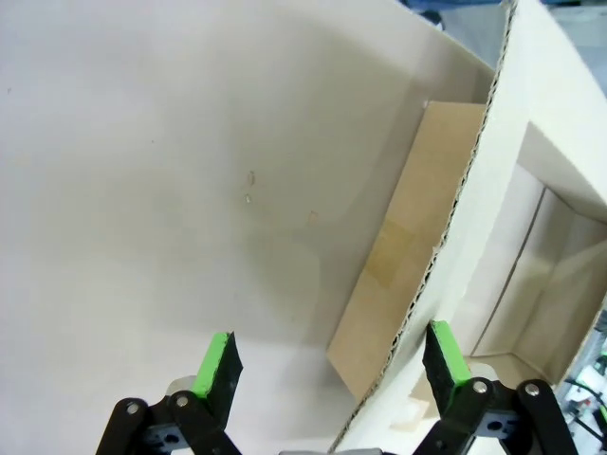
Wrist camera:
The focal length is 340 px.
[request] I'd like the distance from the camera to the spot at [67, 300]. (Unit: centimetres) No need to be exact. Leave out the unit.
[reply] 22
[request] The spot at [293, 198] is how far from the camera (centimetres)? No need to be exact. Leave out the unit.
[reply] 25
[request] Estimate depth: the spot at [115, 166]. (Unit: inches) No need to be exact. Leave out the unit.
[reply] 8
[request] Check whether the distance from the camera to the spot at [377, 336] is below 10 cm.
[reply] no
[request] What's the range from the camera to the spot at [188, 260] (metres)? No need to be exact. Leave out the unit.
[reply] 0.24
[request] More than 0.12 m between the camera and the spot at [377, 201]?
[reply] yes
